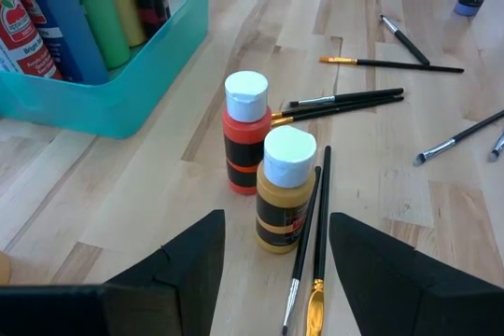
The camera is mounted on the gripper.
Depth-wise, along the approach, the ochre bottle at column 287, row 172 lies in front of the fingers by 5 cm.
